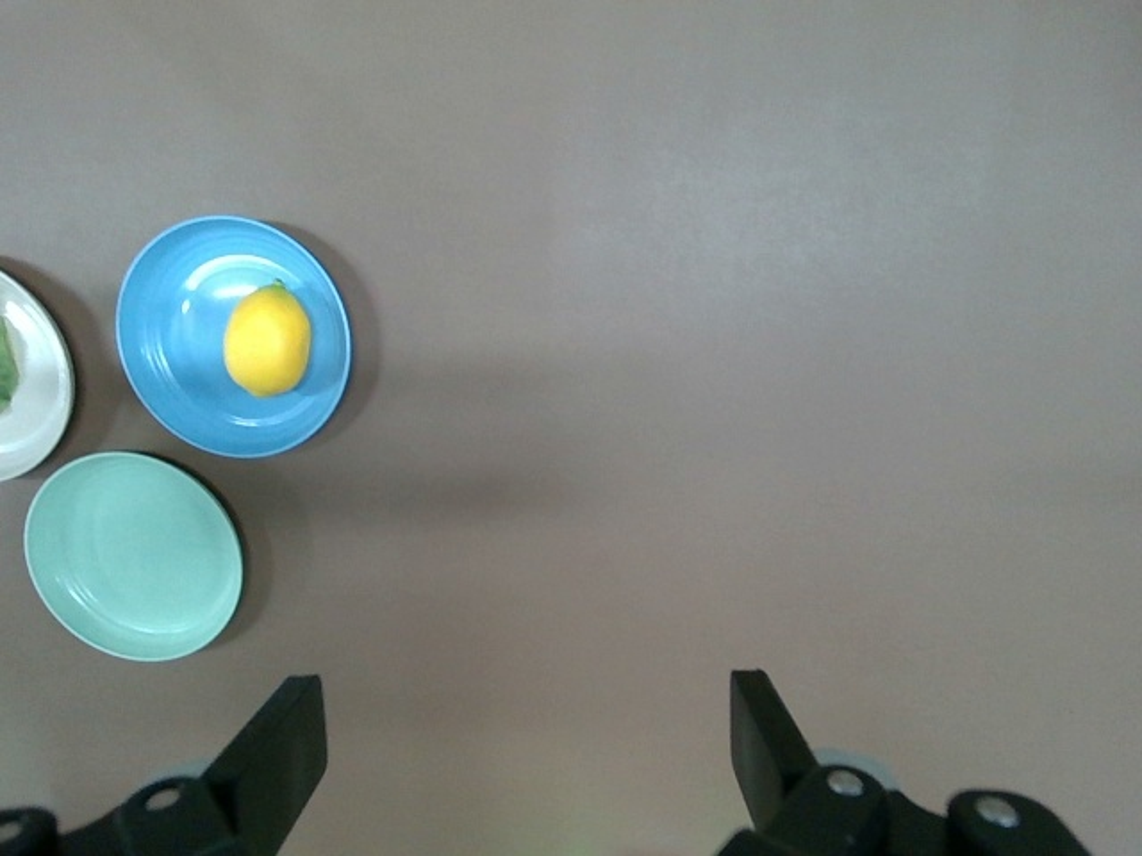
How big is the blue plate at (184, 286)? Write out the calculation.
Real size ≈ 19.8 cm
Opposite edges: (145, 248), (322, 425)
Size in pixels = √((322 − 145)² + (425 − 248)²) = 250 px
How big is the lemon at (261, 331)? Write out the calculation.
Real size ≈ 7.6 cm
Opposite edges: (245, 298), (290, 389)
Size in pixels = √((290 − 245)² + (389 − 298)²) = 102 px
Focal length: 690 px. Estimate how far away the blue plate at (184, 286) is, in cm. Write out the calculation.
Depth = focal length × real size ÷ size in pixels = 690 × 19.8 ÷ 250 = 54.6 cm
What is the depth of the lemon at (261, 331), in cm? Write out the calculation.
Depth = focal length × real size ÷ size in pixels = 690 × 7.6 ÷ 102 = 51.4 cm
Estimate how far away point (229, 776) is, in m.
0.113
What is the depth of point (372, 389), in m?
0.590
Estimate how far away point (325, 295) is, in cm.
56.4
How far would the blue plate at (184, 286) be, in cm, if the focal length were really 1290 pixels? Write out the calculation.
Depth = focal length × real size ÷ size in pixels = 1290 × 19.8 ÷ 250 = 102.2 cm
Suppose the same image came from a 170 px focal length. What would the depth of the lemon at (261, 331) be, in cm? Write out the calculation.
Depth = focal length × real size ÷ size in pixels = 170 × 7.6 ÷ 102 = 12.7 cm
